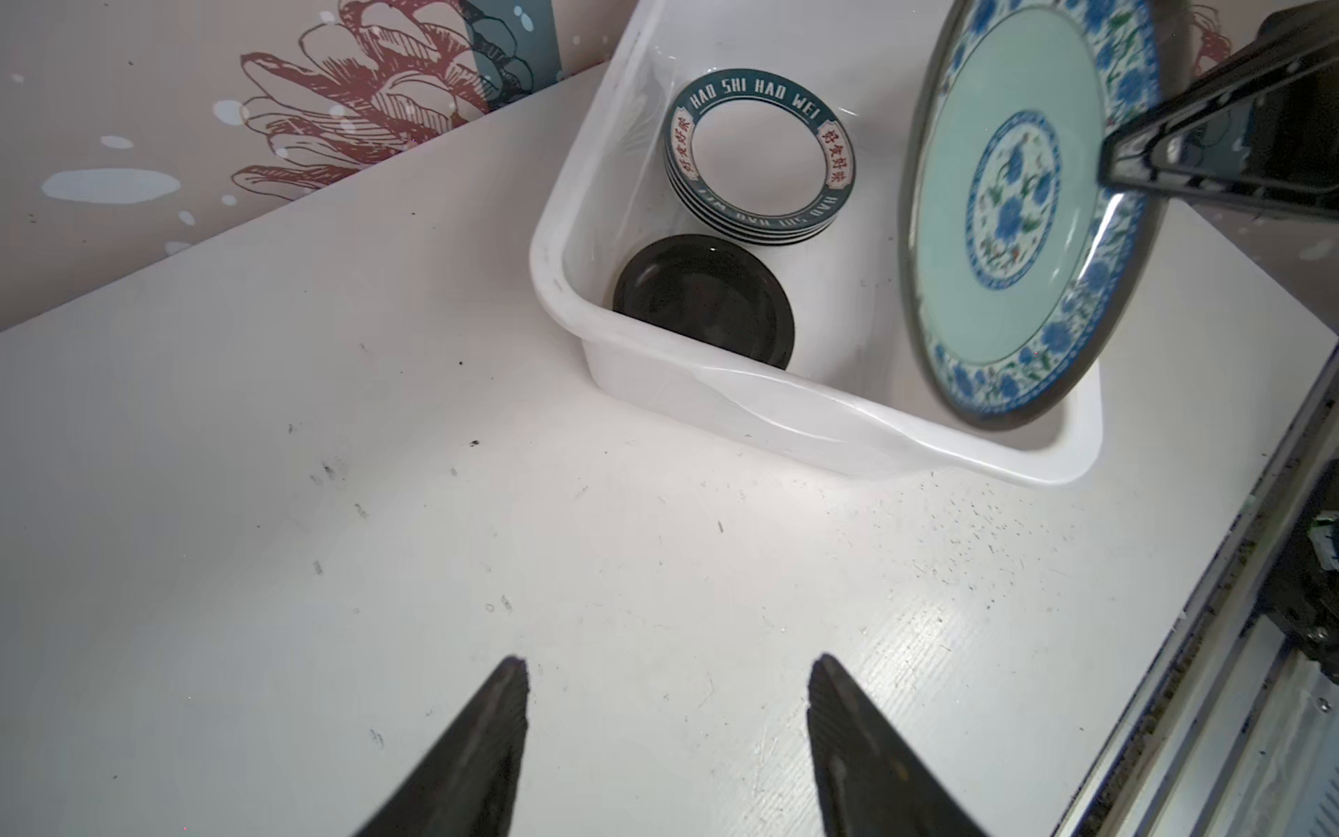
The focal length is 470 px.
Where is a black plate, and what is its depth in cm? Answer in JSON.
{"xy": [694, 286], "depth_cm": 39.7}
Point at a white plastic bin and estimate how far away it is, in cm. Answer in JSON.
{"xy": [853, 413], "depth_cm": 23.9}
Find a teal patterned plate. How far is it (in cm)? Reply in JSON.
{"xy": [1025, 245], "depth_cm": 18.8}
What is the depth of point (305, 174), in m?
0.404
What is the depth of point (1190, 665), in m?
0.373
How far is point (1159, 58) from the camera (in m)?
0.167
